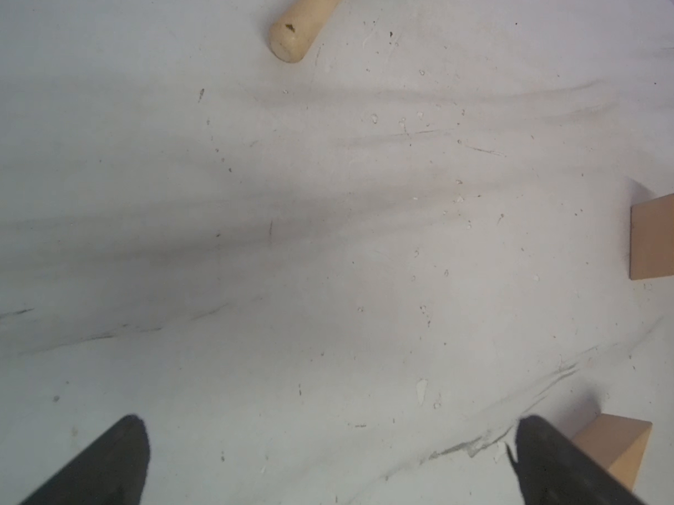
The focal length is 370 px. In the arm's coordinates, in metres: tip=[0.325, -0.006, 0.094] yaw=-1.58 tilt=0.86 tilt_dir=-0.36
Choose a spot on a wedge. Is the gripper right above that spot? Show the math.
Wedge: pixel (614, 448)
Spot straight below the gripper: (272, 405)
Offset right in the picture ~ 0.186 m
Offset up in the picture ~ -0.027 m
Picture right, in the arm's axes = (cos(yaw), sin(yaw)) = (cos(-1.58), sin(-1.58)) = (-0.009, -1.000)
Picture up, in the arm's axes = (-sin(yaw), cos(yaw)) = (1.000, -0.009)
Move = offset right * picture right + offset up * picture up = 0.186 * (-0.009, -1.000) + (-0.027) * (1.000, -0.009) = (-0.029, -0.186) m
New position = tip + move = (0.325, -0.006) + (-0.029, -0.186) = (0.296, -0.192) m
Distance to move = sqrt((-0.029)**2 + (-0.186)**2) = 0.188 m
Lined up (within 0.02 m)? 0.188 >= 0.02, so no
